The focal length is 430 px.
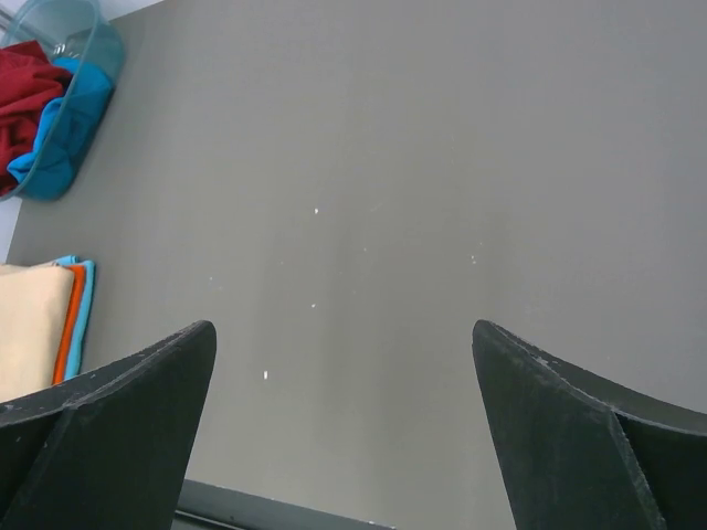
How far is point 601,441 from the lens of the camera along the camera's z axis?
0.074 meters

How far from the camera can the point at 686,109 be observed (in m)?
0.357

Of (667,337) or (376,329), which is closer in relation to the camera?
(667,337)

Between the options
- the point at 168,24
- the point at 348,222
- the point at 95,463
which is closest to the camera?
the point at 95,463

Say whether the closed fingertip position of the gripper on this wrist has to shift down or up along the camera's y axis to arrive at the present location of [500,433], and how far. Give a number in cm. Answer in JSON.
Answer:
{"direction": "down", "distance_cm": 2.6}

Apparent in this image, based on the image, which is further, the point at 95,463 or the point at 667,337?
the point at 667,337

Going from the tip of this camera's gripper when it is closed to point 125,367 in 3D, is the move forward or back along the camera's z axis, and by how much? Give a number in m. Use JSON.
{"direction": "back", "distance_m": 0.051}

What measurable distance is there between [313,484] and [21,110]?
0.653 meters

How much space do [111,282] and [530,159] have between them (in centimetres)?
54.8

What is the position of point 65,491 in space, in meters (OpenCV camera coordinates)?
(-0.047, 0.037, 0.070)

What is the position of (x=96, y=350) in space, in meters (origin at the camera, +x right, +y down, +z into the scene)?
(-0.343, 0.109, 0.573)

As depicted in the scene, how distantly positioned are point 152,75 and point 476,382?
64.9 cm

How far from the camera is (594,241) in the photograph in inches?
14.23

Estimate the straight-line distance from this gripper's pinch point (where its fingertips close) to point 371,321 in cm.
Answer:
27.9

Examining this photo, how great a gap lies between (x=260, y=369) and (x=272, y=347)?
0.027 metres

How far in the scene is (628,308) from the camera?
340 mm

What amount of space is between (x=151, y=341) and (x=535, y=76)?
523 mm

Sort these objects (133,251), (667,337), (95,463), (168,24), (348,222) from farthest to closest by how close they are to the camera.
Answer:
(168,24)
(133,251)
(348,222)
(667,337)
(95,463)

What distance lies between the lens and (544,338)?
1.180 feet

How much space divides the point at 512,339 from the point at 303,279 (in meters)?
0.360

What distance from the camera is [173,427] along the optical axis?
0.372 ft

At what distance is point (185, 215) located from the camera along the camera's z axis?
1.852 feet

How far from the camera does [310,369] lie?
1.443 feet

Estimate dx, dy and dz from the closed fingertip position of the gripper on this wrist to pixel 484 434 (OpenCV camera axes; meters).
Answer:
(0.114, 0.119, 0.212)

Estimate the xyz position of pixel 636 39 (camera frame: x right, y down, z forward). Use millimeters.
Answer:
(256, -207, 386)

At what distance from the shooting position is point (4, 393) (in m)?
0.548

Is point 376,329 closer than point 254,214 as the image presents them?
Yes
